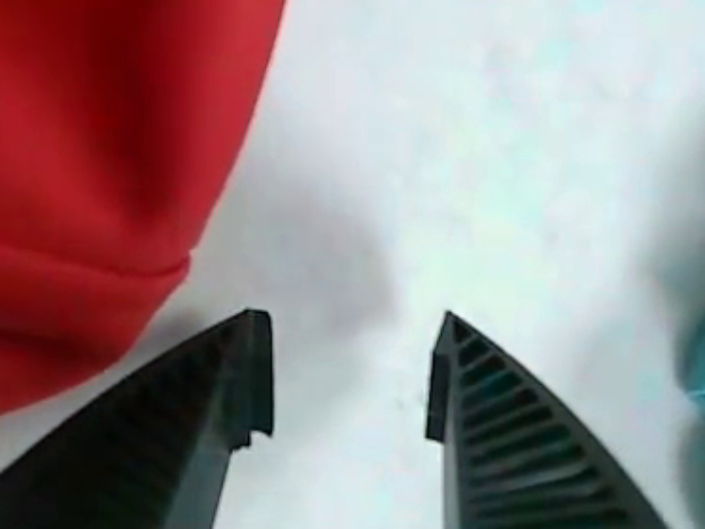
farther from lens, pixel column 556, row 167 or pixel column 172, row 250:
Pixel column 556, row 167
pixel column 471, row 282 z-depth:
13.7 centimeters
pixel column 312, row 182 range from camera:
12.6 centimeters
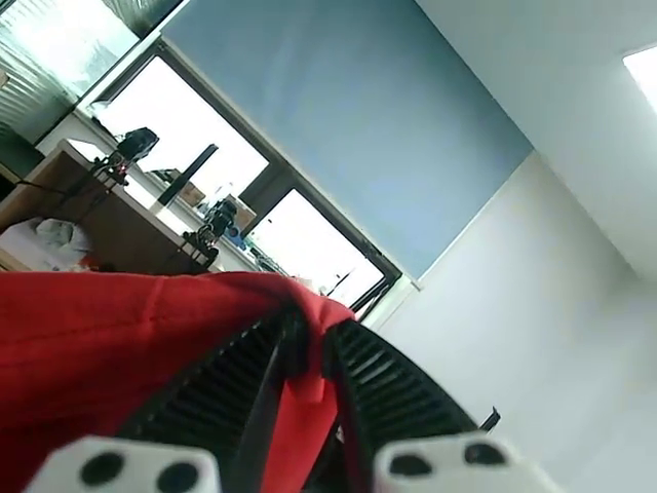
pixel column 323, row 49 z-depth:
254.6 centimeters
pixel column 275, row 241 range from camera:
280.8 centimeters
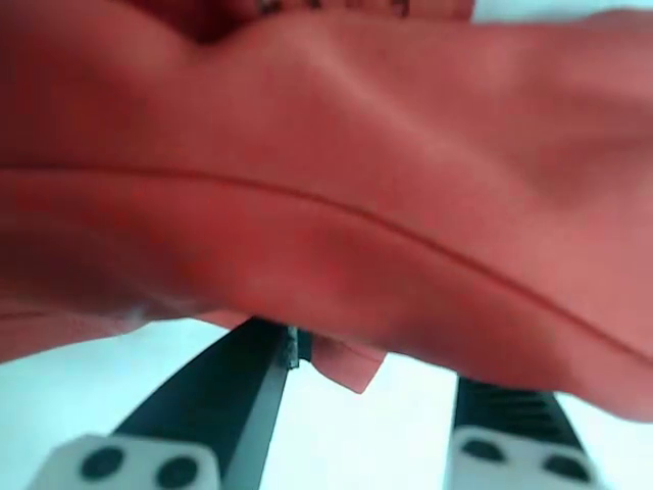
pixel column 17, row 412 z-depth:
13.9 centimeters
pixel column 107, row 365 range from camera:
13.0 centimeters
